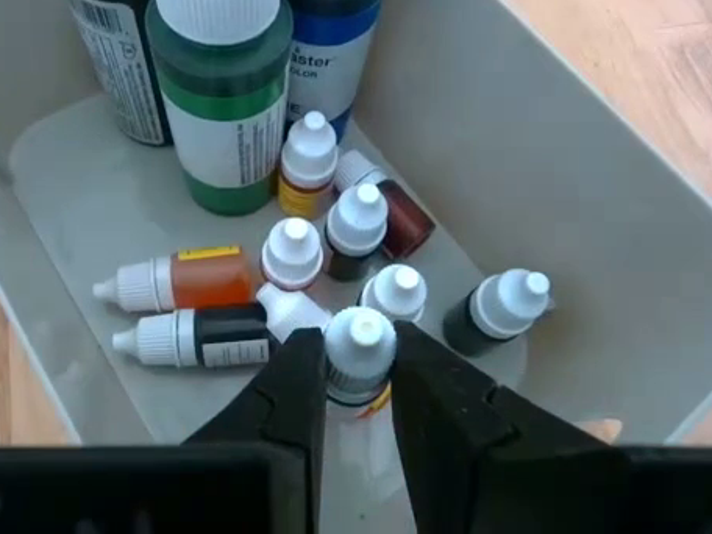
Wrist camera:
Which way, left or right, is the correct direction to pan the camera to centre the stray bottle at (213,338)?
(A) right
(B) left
(B) left
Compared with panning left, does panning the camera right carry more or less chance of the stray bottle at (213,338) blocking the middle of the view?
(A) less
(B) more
(A) less
